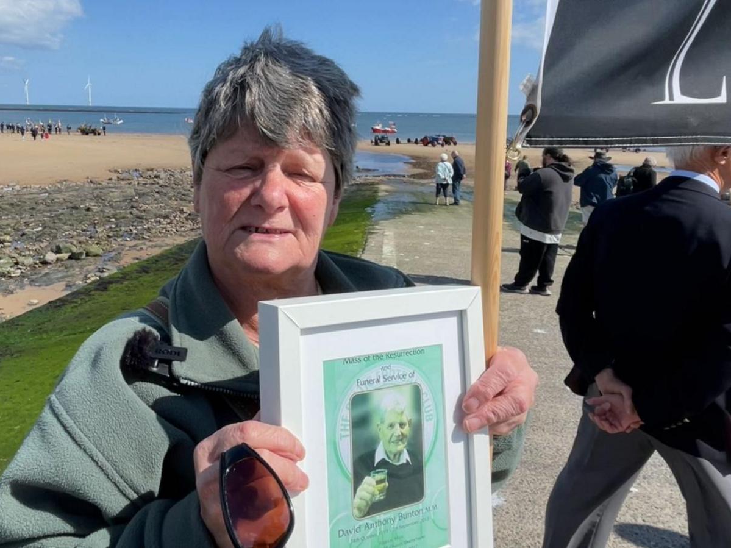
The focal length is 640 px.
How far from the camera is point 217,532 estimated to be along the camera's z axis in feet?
4.02

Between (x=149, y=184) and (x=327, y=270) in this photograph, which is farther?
(x=149, y=184)

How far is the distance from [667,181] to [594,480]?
4.84ft

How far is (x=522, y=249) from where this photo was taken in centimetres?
964

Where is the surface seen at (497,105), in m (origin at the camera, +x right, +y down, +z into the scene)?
(0.30, -0.38, 1.44)

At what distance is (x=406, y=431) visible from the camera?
4.53ft

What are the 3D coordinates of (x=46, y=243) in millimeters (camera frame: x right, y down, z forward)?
(-9256, -885, 18685)

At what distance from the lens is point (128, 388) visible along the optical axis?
1475mm

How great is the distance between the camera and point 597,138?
7.05 ft

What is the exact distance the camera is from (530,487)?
4304 millimetres

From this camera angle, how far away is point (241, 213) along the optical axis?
165cm

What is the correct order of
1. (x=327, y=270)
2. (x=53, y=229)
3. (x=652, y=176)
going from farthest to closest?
(x=53, y=229) → (x=652, y=176) → (x=327, y=270)

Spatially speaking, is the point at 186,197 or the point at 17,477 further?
the point at 186,197

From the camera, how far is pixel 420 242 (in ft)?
41.7

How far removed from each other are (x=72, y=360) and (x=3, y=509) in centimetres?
36

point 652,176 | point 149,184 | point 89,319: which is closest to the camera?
point 89,319

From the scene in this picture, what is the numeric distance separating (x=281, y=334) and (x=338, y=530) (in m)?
0.44

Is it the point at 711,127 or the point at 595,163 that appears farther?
the point at 595,163

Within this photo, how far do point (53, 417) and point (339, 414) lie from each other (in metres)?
0.65

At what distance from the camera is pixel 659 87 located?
7.15 ft

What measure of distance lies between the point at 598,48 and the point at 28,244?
1959 cm

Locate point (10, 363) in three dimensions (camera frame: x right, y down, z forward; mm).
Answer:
(-4111, 1040, 7467)

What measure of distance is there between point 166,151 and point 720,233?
62.5 m
